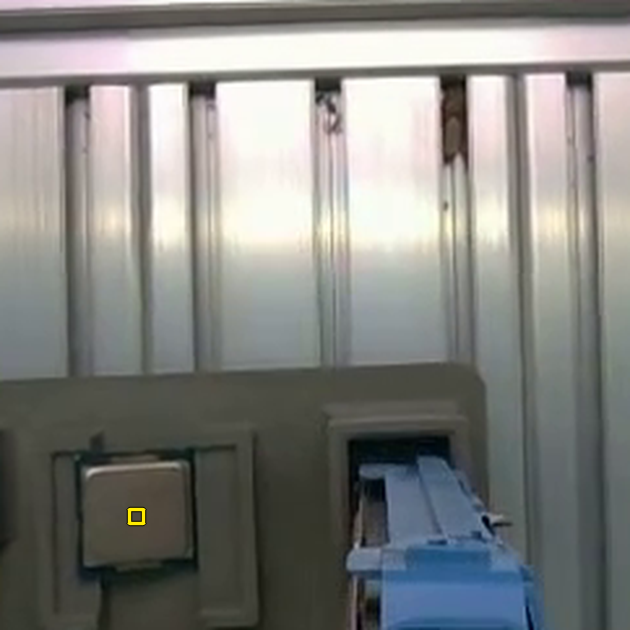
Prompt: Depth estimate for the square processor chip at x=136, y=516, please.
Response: About 308 mm

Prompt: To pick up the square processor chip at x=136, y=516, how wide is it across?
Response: About 32 mm

